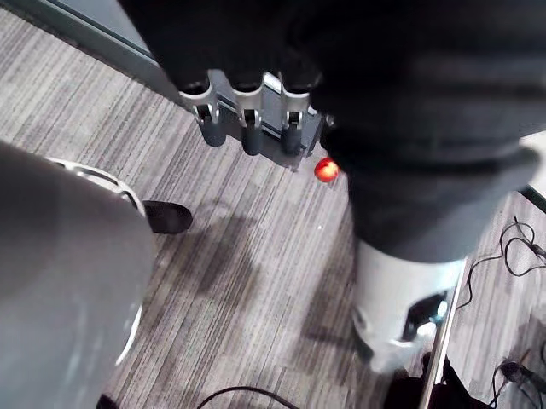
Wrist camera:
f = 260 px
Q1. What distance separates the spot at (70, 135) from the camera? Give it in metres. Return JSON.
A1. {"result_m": 0.513}

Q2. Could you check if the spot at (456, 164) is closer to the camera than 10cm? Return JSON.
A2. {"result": true}

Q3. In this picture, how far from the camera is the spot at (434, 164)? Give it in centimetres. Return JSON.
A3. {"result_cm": 6.4}

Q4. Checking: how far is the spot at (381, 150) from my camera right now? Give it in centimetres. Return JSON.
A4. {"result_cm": 6.8}

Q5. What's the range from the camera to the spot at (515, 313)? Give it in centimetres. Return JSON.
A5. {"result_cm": 86.2}

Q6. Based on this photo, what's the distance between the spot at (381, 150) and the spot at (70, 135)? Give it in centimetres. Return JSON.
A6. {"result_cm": 64.4}

